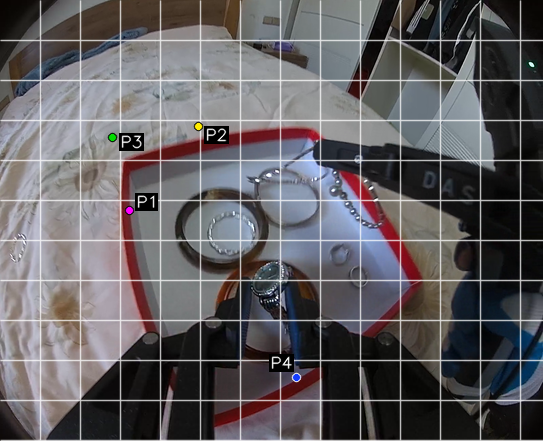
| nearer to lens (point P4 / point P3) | Point P4 |
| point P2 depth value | 0.233 metres |
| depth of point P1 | 0.136 metres |
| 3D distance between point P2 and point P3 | 0.129 metres |
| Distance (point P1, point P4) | 0.170 metres |
